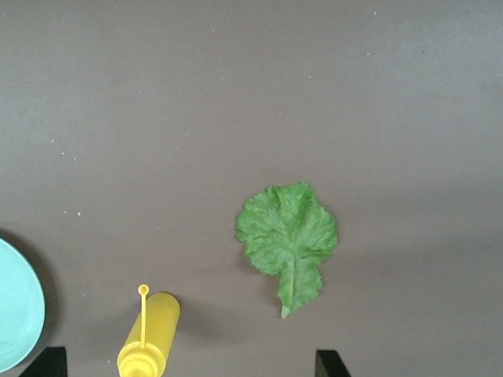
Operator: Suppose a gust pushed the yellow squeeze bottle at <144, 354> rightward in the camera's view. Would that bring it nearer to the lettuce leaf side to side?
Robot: yes
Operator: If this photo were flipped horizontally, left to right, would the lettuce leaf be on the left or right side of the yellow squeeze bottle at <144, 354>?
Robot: left
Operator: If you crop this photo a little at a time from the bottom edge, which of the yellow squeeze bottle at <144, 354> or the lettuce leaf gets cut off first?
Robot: the yellow squeeze bottle
